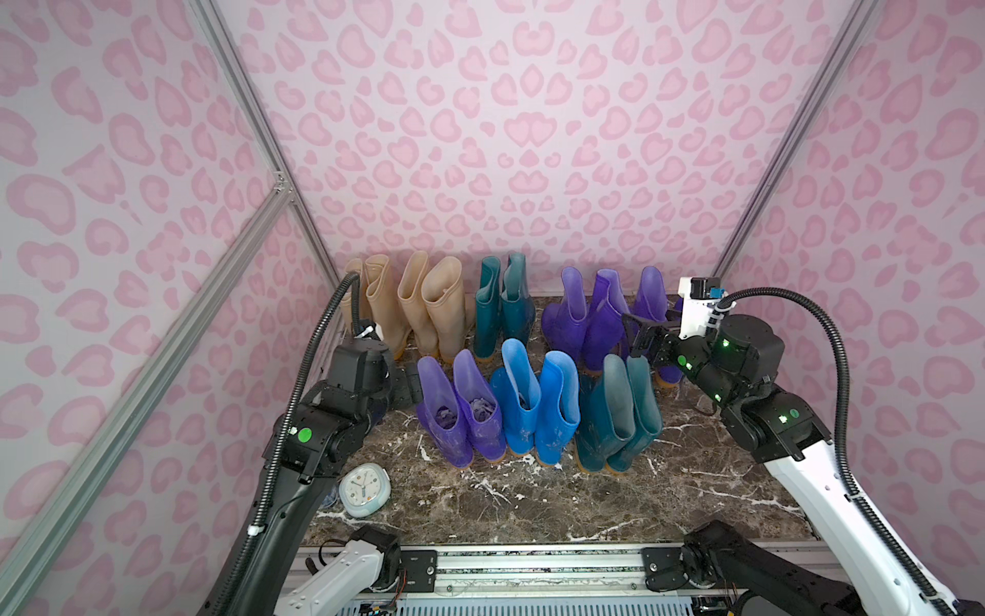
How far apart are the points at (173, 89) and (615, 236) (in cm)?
100.9
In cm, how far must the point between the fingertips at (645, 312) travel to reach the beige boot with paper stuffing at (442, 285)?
49.1
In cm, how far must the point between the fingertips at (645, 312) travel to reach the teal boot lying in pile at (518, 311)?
29.8
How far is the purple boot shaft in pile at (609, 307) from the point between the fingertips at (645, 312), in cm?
18.0
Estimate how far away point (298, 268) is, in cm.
104.1
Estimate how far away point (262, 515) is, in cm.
39.0
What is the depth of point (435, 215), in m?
1.056
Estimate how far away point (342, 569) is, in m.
0.569
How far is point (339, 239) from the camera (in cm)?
111.0
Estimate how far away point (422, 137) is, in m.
0.902
